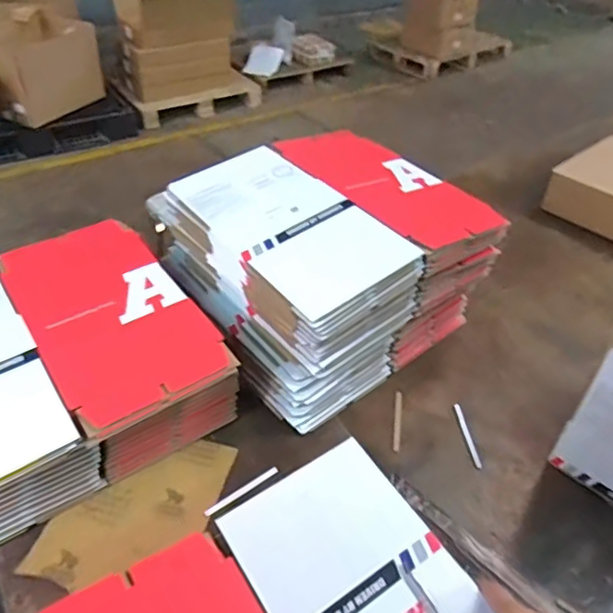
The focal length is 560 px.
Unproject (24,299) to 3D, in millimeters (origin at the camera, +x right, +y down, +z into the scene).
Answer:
(-333, -8, 656)

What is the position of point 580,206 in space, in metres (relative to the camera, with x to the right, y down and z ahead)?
(0.507, -0.186, 1.029)

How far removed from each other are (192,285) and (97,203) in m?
2.038

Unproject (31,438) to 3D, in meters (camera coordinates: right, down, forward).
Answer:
(-0.260, 0.125, 0.525)

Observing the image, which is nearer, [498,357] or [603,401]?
[603,401]

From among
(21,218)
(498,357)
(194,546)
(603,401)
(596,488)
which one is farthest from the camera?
(21,218)

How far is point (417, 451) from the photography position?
0.686 meters

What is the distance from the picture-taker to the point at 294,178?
761mm

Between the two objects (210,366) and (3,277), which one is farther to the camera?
(3,277)

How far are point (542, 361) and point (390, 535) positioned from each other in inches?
15.53

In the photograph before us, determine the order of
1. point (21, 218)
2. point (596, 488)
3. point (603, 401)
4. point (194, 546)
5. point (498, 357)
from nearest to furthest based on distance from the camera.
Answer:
point (194, 546) → point (603, 401) → point (596, 488) → point (498, 357) → point (21, 218)

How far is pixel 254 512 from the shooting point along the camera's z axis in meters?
0.546

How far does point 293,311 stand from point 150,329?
166mm

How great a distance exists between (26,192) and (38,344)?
2.144 metres

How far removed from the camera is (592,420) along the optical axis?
604 millimetres

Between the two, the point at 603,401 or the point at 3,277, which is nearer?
the point at 603,401

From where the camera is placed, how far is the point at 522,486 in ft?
2.150

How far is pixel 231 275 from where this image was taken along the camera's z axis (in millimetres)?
692

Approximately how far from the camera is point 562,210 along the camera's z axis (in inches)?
41.72

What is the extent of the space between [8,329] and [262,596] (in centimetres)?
39.6

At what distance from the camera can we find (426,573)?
50.3 cm

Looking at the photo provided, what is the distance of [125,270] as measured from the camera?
70.2 cm

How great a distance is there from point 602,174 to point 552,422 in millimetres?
768
